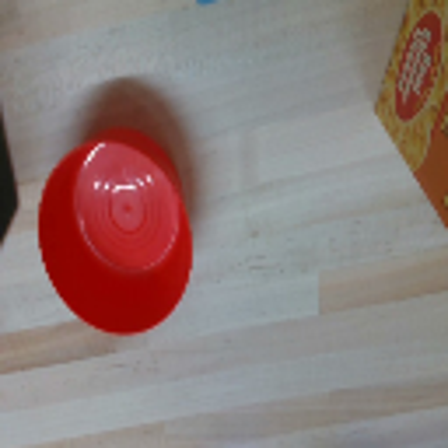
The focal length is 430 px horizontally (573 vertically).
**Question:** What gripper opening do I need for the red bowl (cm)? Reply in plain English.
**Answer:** Looks like 10.7 cm.

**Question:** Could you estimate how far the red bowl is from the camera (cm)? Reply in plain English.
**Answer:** I'd say 35.0 cm.

